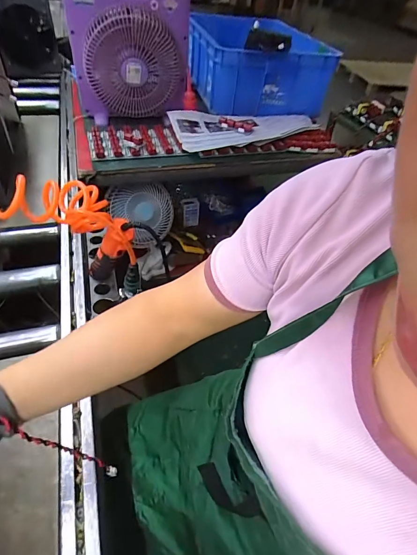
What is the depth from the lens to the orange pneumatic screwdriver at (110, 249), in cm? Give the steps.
Edges: (125, 219), (99, 281)
True size across the view ≈ 11.8 cm
Apparent size = sqrt((125 - 99)^2 + (281 - 219)^2) = 67 px
Focal length ≈ 340 px
Depth = focal length * true size / apparent size = 340 * 11.8 / 67 = 59.9 cm
